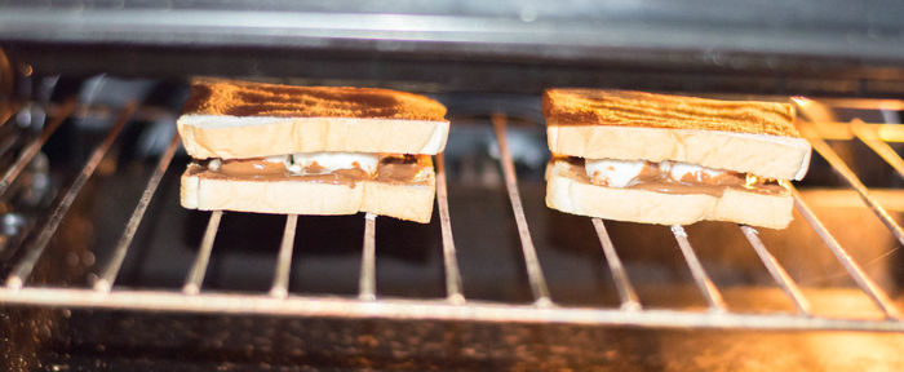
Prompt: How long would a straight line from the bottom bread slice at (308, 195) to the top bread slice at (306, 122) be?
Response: 3.1 cm

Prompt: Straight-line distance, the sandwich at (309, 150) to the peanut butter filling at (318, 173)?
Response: 1.6 cm

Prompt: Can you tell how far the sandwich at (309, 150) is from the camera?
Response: 49.4 cm

